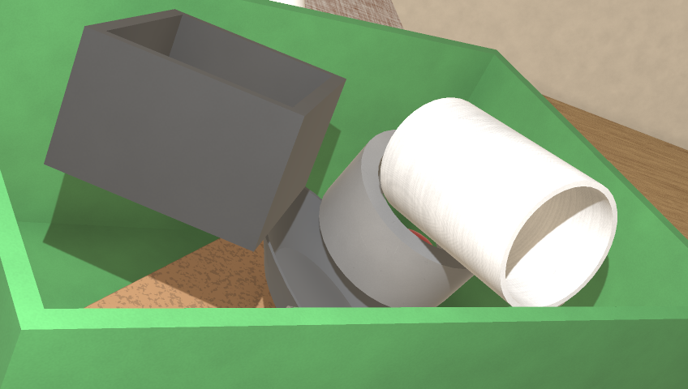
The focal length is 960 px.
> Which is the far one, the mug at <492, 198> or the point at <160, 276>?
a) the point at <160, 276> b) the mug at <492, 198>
a
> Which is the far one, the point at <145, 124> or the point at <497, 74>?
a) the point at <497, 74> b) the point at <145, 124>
a
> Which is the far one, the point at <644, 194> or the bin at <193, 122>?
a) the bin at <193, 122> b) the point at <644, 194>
b
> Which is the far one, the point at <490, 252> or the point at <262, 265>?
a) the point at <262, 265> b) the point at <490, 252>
a
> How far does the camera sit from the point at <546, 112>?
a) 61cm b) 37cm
a
